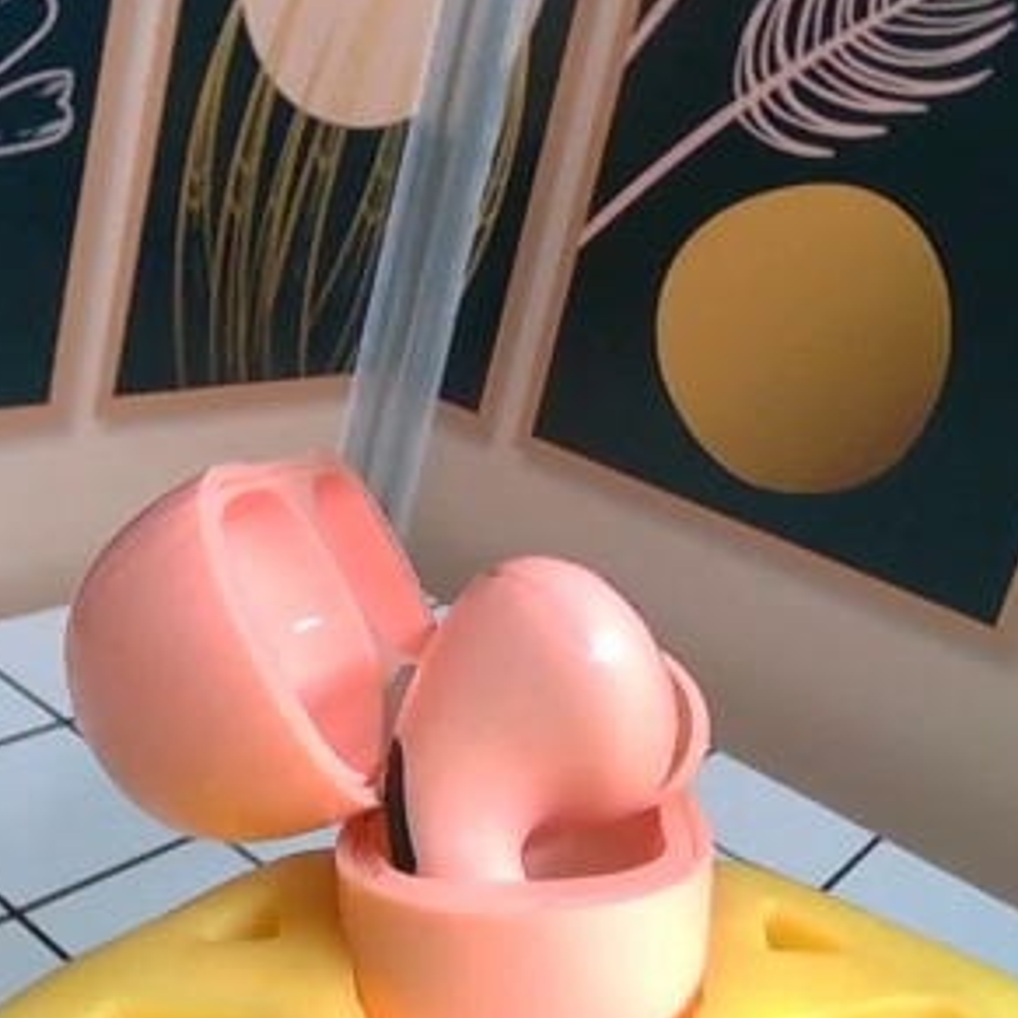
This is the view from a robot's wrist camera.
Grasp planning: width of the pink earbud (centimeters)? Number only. 1.6
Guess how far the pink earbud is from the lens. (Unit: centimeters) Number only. 7.4
